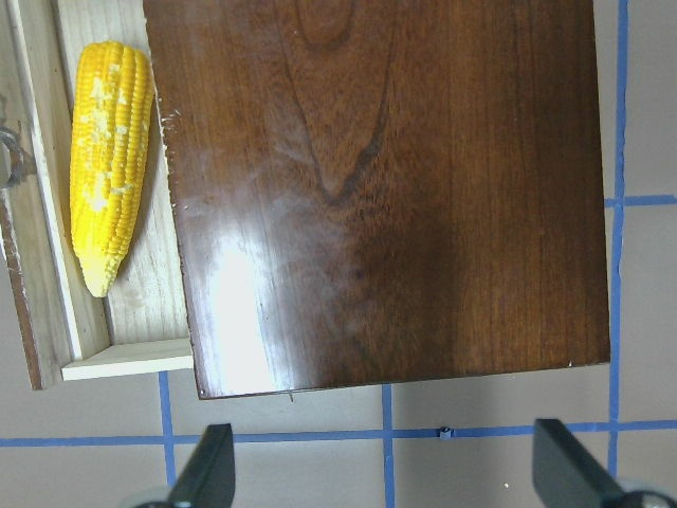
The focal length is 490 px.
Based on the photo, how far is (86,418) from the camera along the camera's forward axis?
544 millimetres

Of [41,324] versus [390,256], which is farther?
[41,324]

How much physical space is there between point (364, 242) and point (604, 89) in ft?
1.135

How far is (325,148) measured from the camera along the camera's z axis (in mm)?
294

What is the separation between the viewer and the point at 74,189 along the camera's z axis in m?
0.347

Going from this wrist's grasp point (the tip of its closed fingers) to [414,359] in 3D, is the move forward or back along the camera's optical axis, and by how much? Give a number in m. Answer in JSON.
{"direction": "forward", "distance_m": 0.145}

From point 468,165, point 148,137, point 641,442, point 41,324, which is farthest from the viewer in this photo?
point 641,442

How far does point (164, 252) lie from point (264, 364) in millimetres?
146

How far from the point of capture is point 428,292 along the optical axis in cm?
30.1

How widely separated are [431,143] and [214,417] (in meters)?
0.396

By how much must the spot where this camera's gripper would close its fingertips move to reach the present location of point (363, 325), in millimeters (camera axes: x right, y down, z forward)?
(1, -14, 144)

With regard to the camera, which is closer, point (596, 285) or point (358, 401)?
point (596, 285)

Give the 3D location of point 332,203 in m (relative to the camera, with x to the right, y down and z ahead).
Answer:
(-0.005, -0.032, 0.297)

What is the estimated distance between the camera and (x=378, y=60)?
0.942ft

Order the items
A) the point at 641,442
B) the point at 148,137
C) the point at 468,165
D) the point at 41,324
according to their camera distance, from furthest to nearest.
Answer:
the point at 641,442, the point at 148,137, the point at 41,324, the point at 468,165

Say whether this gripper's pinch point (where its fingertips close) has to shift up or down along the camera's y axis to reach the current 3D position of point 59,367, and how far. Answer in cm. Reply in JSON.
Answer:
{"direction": "down", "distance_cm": 2.4}

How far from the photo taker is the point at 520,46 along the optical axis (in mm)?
283

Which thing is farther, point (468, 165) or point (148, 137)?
point (148, 137)

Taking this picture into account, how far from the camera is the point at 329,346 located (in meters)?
0.307

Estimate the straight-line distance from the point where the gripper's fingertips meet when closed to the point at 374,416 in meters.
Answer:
0.387

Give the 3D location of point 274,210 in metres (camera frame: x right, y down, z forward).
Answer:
(-0.041, -0.028, 0.299)

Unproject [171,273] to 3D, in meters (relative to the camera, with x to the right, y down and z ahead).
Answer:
(-0.137, 0.014, 0.397)

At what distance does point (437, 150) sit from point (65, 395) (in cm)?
49.2

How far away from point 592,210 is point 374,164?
132 mm

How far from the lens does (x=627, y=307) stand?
50.7cm

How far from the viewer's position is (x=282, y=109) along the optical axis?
29.2cm

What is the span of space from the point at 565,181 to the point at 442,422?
326 mm
